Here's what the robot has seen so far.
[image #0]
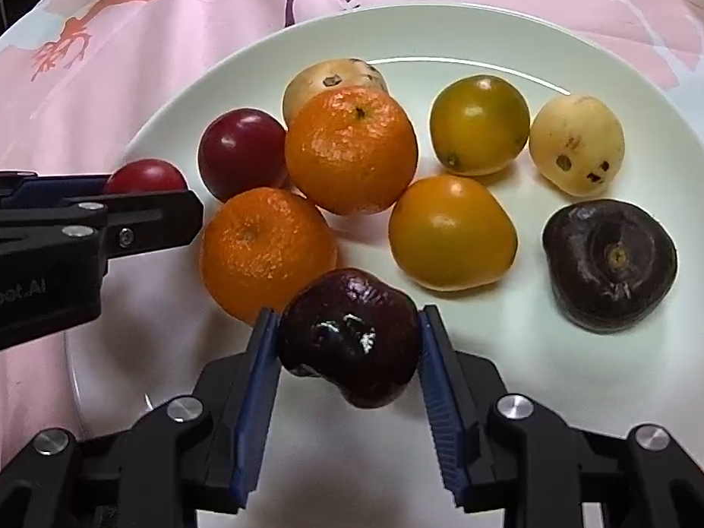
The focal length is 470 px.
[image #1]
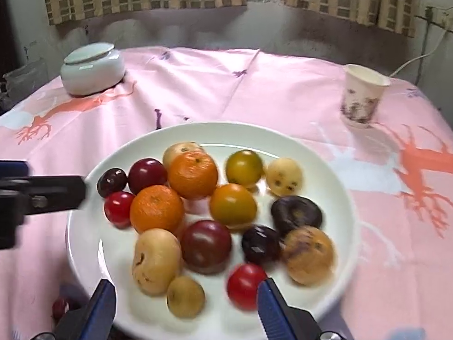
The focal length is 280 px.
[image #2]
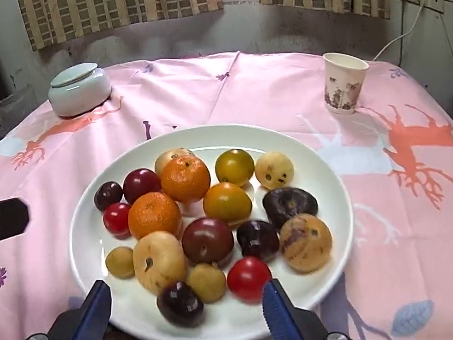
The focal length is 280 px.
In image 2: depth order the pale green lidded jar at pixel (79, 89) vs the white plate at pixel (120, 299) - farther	the pale green lidded jar
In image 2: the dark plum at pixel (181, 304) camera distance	7 inches
